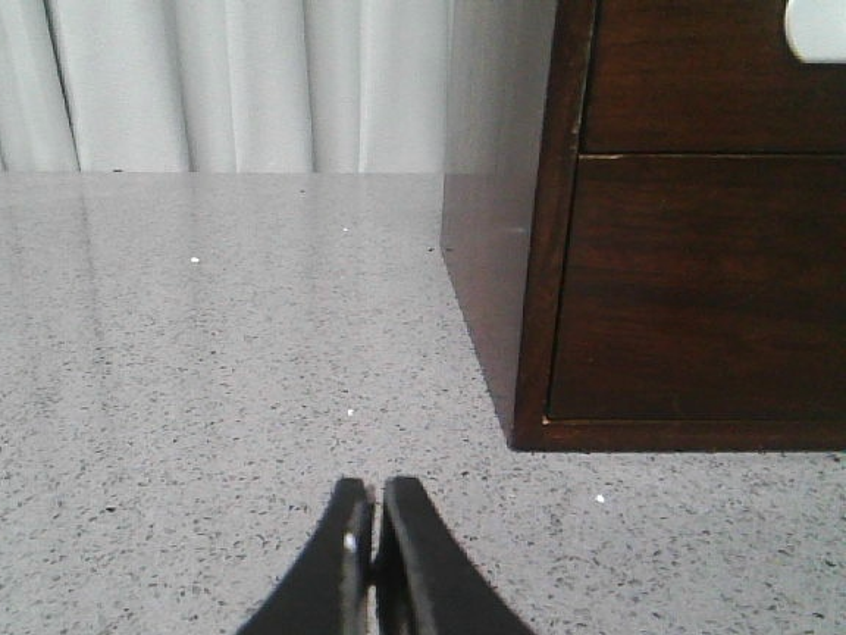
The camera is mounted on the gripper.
Q1. If the camera pans steadily, which direction, left or right, makes the white handle drop out of view soonest?
A1. left

Q2. Suppose the white handle gets nudged to the left in the picture; would it end up more centred?
A2. yes

